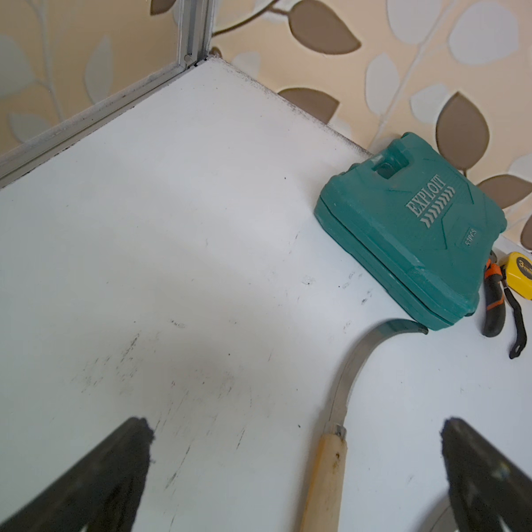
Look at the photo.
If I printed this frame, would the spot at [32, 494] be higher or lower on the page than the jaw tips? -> Lower
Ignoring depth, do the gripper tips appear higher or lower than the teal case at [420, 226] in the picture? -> Lower
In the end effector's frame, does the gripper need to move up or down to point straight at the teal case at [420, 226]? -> Down
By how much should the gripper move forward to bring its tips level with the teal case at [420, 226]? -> 0.245 m
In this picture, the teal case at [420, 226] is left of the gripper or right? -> Right
